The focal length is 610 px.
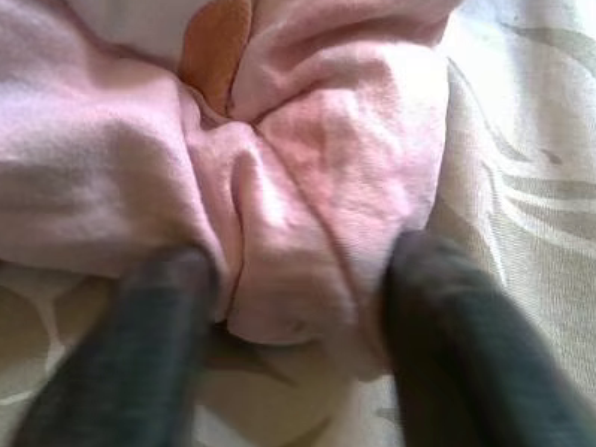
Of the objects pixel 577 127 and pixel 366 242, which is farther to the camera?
pixel 577 127

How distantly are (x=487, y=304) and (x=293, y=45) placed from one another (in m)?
0.060

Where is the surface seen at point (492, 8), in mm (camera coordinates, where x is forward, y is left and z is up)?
(135, -43, 48)

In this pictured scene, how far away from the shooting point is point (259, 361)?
0.100 m

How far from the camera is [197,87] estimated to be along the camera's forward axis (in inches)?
4.49

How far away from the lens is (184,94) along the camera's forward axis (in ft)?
0.359

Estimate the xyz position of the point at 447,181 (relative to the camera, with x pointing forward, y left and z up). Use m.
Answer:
(0.111, -0.027, 0.008)

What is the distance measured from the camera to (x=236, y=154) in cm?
10.4

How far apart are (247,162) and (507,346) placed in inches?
2.12

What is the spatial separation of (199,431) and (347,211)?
1.71 inches

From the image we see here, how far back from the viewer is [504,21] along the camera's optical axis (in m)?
0.134

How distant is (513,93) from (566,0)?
0.036 metres

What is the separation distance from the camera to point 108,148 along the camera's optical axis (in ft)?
0.301

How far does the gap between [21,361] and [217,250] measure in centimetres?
3.8

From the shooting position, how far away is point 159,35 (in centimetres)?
10.3

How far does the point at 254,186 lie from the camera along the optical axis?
10.1cm

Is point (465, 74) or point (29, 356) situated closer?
point (29, 356)

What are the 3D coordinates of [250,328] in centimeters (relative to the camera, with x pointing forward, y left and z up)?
(10.5, 0.9, -1.9)

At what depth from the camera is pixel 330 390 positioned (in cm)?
10.0

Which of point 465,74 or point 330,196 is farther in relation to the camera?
point 465,74
